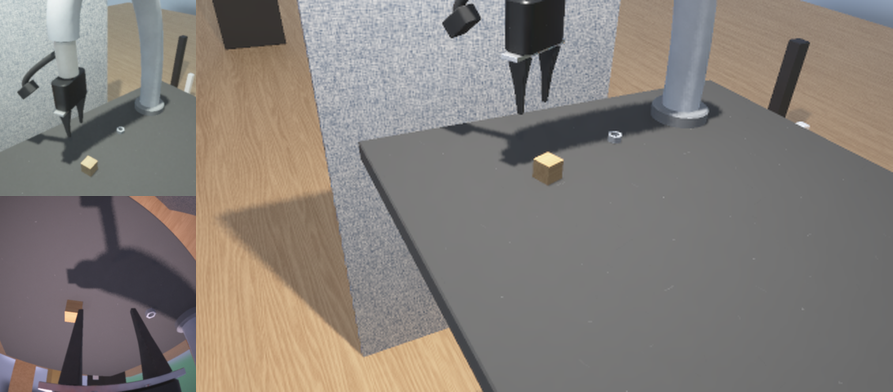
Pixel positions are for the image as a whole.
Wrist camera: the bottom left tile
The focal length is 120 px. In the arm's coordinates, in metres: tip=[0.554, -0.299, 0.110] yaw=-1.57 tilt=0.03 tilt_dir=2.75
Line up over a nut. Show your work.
Nut: at (149, 311)
Spot straight below the gripper: (103, 277)
Error right in the picture ≈ 0.096 m
Error up in the picture ≈ -0.070 m
Picture right, in the arm's axes = (cos(yaw), sin(yaw)) = (cos(-1.57), sin(-1.57)) = (0.001, -1.000)
Picture up, in the arm's axes = (-sin(yaw), cos(yaw)) = (1.000, 0.001)
Move = error right × picture right + error up × picture up = 0.096 × (0.001, -1.000) + (-0.070) × (1.000, 0.001) = (-0.070, -0.096) m
Target = tip + move = (0.554, -0.299) + (-0.070, -0.096) = (0.484, -0.395) m
Distance to move = √((-0.070)² + (-0.096)²) = 0.119 m
Lined up before the move (within 0.02 m)? 0.119 ≥ 0.02, so no
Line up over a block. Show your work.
Block: at (72, 310)
Spot straight below the gripper: (103, 277)
Error right in the picture ≈ -0.048 m
Error up in the picture ≈ -0.045 m
Picture right, in the arm's axes = (cos(yaw), sin(yaw)) = (cos(-1.57), sin(-1.57)) = (0.001, -1.000)
Picture up, in the arm's axes = (-sin(yaw), cos(yaw)) = (1.000, 0.001)
Move = error right × picture right + error up × picture up = -0.048 × (0.001, -1.000) + (-0.045) × (1.000, 0.001) = (-0.045, 0.048) m
Target = tip + move = (0.554, -0.299) + (-0.045, 0.048) = (0.509, -0.251) m
Distance to move = √((-0.045)² + 0.048²) = 0.066 m
Lined up before the move (within 0.02 m)? 0.066 ≥ 0.02, so no
